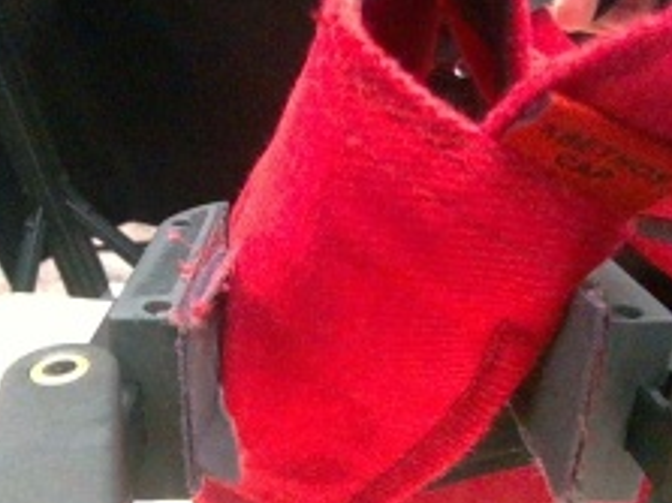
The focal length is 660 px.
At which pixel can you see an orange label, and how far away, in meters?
(595, 155), 0.083 meters

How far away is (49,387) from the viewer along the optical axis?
0.067m

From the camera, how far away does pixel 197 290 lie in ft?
0.278

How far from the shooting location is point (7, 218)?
1.509 m

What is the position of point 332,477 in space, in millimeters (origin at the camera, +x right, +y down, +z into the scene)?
(-1, 39, 114)

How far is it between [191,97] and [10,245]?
59.2 cm

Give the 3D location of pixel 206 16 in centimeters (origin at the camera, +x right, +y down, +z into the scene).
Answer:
(-25.5, -46.1, 126.1)

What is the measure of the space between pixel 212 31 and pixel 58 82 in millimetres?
441

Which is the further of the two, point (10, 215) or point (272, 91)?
point (10, 215)

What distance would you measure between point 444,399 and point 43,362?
2.38 inches

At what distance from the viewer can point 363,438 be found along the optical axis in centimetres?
11.0

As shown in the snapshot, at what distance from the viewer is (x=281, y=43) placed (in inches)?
48.96

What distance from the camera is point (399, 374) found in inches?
4.10

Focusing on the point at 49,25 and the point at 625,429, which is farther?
the point at 49,25

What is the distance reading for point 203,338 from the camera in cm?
8.4

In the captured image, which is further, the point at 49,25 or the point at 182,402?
the point at 49,25

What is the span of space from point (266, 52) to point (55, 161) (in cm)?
61.1

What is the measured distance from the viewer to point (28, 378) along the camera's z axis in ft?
0.225
